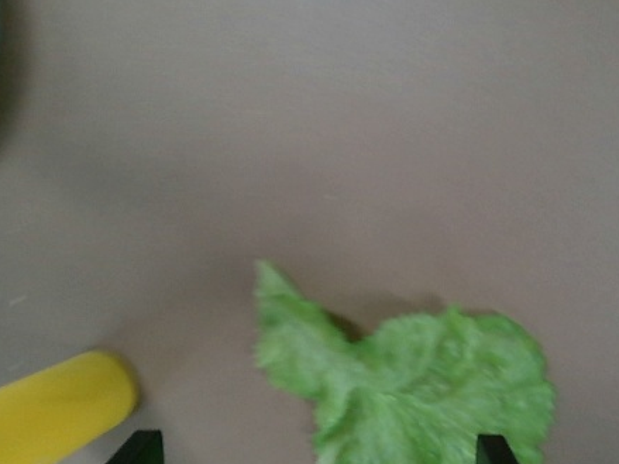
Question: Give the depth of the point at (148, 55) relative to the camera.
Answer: about 31.1 cm

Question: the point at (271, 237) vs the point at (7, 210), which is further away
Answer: the point at (7, 210)

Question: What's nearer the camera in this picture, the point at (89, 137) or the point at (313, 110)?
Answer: the point at (313, 110)

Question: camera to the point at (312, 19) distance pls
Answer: about 27.8 cm

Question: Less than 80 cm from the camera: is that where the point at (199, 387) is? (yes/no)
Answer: yes

